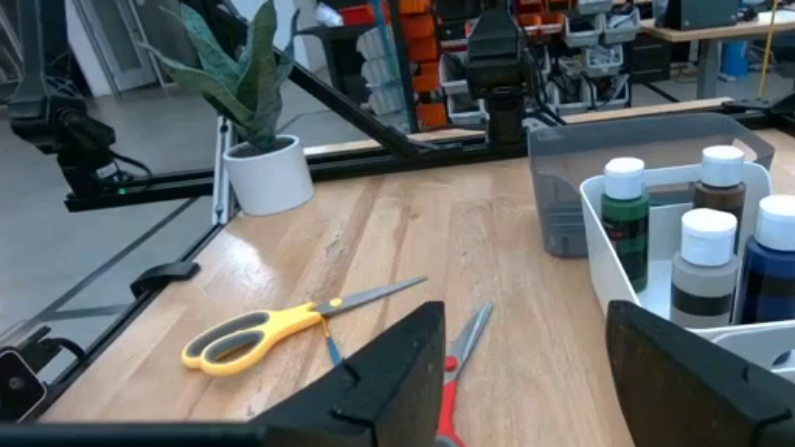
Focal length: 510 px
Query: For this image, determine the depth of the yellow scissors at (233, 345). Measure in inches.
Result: 14.7
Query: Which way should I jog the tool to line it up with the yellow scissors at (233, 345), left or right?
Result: left
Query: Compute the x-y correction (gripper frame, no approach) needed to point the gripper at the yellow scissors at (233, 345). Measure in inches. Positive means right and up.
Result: -7.5, -6.0
